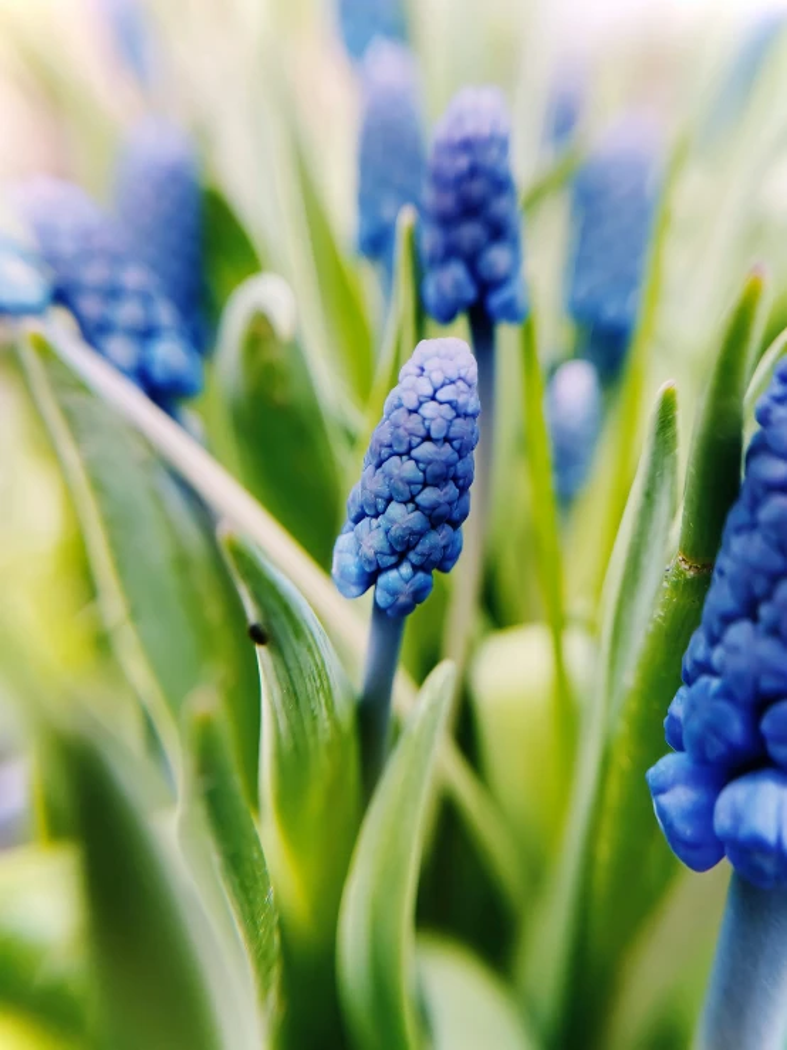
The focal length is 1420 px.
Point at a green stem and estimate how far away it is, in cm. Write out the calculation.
Pixel: (378, 692)
Edges: (367, 797), (387, 614)
Size in pixels = sqrt((387 - 367)^2 + (797 - 614)^2) = 184 px
Real size ≈ 2.0 cm
Depth = focal length * real size / size in pixels = 1420 * 2.0 / 184 = 15.4 cm
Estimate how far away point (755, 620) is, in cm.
12.0
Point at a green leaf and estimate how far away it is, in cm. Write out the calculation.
Pixel: (661, 655)
Edges: (593, 991), (757, 274)
Size in pixels = sqrt((757 - 593)^2 + (991 - 274)^2) = 736 px
Real size ≈ 7.8 cm
Depth = focal length * real size / size in pixels = 1420 * 7.8 / 736 = 15.0 cm
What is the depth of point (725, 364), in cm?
12.8
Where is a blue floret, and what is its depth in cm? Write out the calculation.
Pixel: (412, 480)
Edges: (381, 605), (452, 338)
Size in pixels = sqrt((452 - 381)^2 + (605 - 338)^2) = 276 px
Real size ≈ 2.5 cm
Depth = focal length * real size / size in pixels = 1420 * 2.5 / 276 = 12.9 cm
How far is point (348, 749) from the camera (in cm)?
15.5
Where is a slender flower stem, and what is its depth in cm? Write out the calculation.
Pixel: (479, 499)
Edges: (459, 686), (485, 309)
Size in pixels = sqrt((485 - 459)^2 + (686 - 309)^2) = 378 px
Real size ≈ 4.9 cm
Depth = focal length * real size / size in pixels = 1420 * 4.9 / 378 = 18.4 cm
